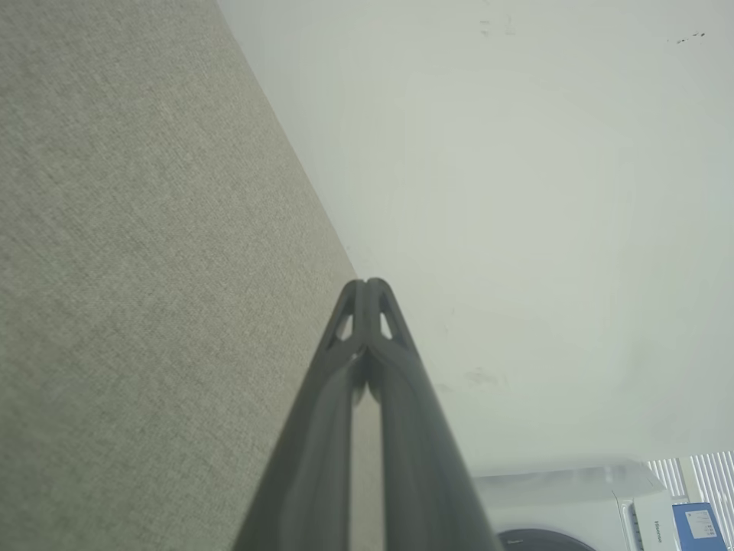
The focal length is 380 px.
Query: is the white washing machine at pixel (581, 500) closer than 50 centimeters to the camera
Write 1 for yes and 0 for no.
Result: 0
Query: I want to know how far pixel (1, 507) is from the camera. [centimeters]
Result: 12 centimeters
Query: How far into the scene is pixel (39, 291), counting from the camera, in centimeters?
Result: 14 centimeters
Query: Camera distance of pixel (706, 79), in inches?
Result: 19 inches
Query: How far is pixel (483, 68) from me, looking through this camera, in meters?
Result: 0.51 meters
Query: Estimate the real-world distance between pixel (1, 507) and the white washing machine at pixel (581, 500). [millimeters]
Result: 1313 millimeters
